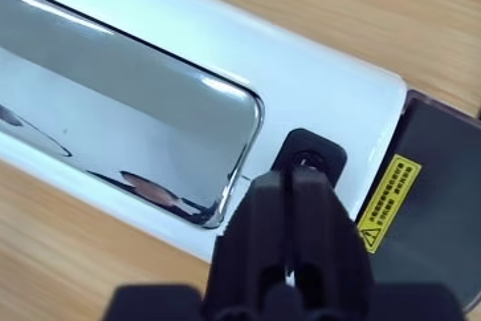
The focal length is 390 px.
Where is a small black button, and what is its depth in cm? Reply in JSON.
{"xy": [314, 150], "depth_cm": 12.5}
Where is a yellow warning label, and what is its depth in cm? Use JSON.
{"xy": [388, 203], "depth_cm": 17.4}
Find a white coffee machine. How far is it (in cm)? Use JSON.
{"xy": [285, 74], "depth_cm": 13.0}
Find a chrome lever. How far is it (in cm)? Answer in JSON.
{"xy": [47, 81], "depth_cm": 13.3}
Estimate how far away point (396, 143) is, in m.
0.169
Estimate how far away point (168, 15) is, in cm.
13.5
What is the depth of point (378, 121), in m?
0.128
